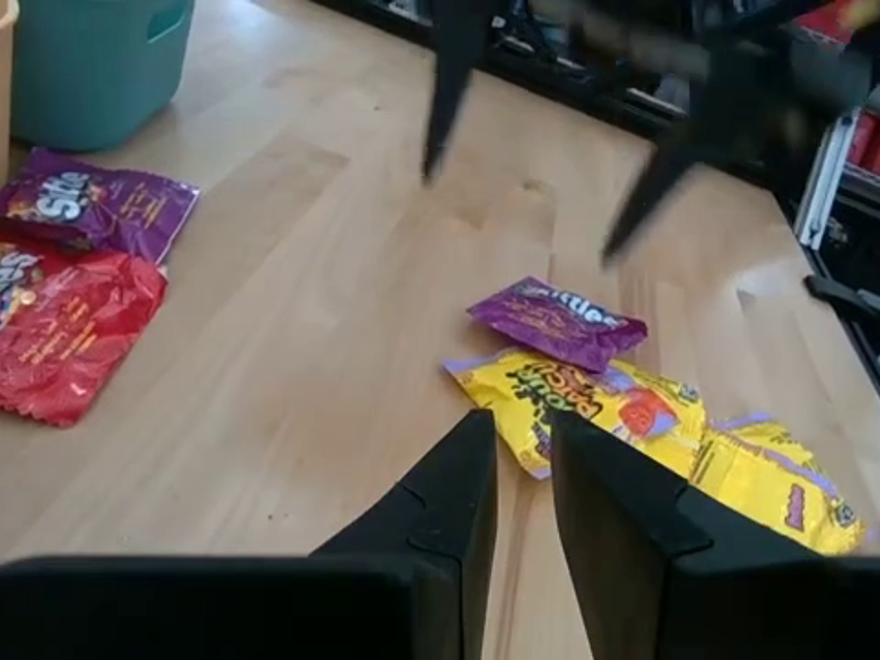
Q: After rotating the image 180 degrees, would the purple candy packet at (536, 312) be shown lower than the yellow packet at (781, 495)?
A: yes
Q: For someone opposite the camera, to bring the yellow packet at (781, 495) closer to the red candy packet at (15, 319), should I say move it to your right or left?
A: right
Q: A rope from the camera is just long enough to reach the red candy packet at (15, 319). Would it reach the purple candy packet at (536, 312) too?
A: no
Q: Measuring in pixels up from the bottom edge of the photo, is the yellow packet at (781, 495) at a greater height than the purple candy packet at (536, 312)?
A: no
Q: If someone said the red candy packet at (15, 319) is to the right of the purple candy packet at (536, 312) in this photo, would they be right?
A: no
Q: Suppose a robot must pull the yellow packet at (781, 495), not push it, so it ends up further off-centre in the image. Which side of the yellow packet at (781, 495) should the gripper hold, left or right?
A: right
